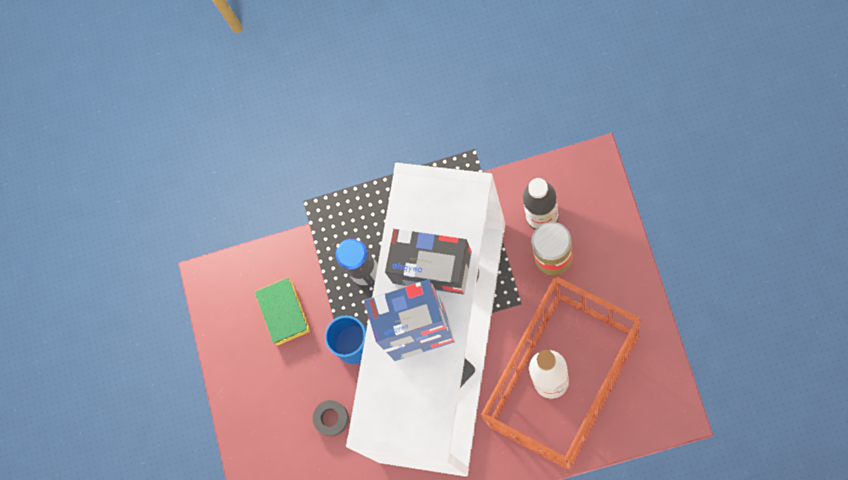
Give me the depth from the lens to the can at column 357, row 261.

Depth: 6.9 feet.

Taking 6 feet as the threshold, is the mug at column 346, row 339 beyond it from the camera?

yes

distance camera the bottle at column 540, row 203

The depth is 6.8 feet.

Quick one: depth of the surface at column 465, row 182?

The surface at column 465, row 182 sits about 6.4 feet away.

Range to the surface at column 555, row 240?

Its depth is about 6.8 feet.

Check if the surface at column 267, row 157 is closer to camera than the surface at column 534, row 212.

no

